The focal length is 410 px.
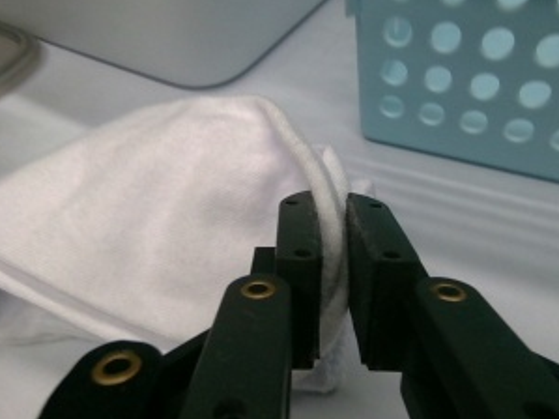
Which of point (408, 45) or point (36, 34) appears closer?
point (408, 45)

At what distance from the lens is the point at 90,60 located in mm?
246

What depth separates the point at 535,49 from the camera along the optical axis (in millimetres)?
114

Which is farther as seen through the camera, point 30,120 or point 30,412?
point 30,120

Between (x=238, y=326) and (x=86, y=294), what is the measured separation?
0.213 ft

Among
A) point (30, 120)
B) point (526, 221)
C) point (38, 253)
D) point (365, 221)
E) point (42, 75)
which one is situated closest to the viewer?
point (365, 221)

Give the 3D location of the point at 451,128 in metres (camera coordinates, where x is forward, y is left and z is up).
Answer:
(0.148, -0.064, 0.030)

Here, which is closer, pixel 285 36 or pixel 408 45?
pixel 408 45

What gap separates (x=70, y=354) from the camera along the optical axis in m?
0.129

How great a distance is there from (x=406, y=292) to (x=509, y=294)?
7.3 centimetres

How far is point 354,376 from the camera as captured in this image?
0.391 ft

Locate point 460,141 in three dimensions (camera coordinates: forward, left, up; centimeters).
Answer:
(15.1, -6.9, 2.6)

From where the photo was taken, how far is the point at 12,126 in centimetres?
21.9

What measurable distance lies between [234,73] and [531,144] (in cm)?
14.0

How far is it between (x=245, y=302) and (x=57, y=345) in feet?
0.323

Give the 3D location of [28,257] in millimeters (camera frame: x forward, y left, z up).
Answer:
(116, 70, -13)

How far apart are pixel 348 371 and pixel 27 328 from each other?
0.104 meters

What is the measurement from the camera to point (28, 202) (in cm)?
12.5

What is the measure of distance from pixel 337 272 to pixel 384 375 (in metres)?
0.046

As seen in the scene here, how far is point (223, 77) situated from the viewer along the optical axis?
8.15 inches

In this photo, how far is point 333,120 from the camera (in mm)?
185

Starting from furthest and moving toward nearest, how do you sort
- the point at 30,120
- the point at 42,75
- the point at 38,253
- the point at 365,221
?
1. the point at 42,75
2. the point at 30,120
3. the point at 38,253
4. the point at 365,221

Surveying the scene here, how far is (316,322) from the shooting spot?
0.077m
